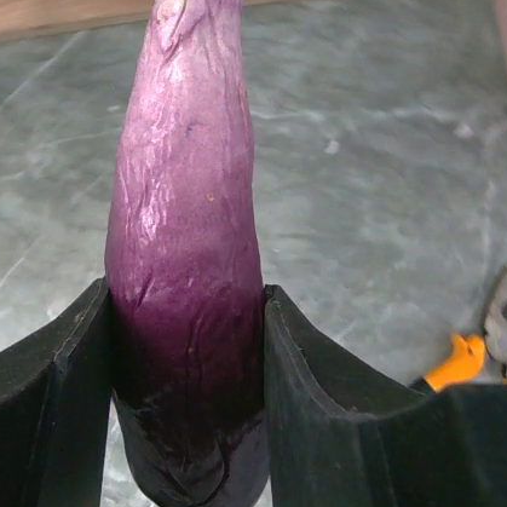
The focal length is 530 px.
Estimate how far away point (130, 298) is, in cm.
12.2
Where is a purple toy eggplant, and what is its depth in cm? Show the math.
Position in the image: (186, 218)
Edge pixels: (106, 234), (255, 225)
Apparent size = √((255 − 106)² + (234 − 225)²) = 149 px
Actual size ≈ 3.6 cm
Depth = focal length × actual size ÷ apparent size = 530 × 3.6 ÷ 149 = 12.8 cm
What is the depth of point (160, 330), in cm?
12.1
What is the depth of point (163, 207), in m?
0.119
